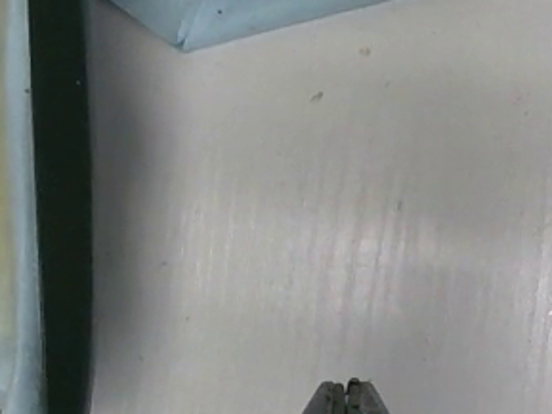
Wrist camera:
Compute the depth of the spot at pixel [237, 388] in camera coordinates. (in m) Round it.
0.20 m or so.
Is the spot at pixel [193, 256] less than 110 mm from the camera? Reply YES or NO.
NO
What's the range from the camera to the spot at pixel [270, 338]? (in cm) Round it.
20 cm, roughly.
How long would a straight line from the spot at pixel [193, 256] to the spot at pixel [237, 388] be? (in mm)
It's about 38 mm.
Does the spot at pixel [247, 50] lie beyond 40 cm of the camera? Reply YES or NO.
NO
